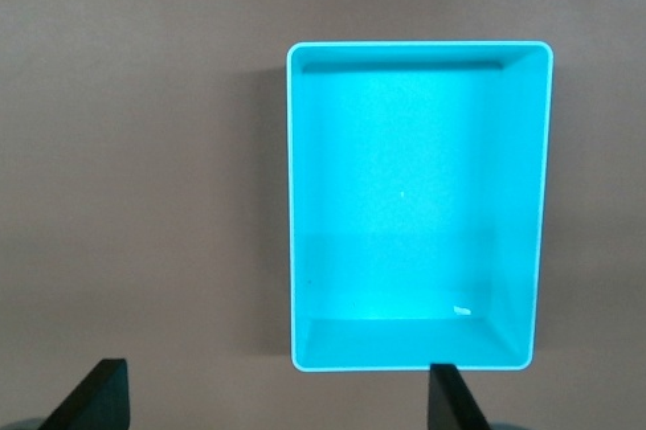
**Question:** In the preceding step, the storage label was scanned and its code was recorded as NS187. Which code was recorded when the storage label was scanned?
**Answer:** The code was NS187.

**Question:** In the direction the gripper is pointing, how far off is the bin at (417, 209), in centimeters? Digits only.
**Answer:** 41.1

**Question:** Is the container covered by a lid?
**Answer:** No, it is uncovered.

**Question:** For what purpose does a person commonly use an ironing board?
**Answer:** An ironing board provides a flat, padded surface on which to press clothing.

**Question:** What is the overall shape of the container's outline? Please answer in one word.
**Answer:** Rectangular

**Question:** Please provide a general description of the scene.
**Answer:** A bright blue container rests on a plain brownish-grey surface and is viewed from above. Two dark gripper fingers extend into view from the bottom edge of the photo.

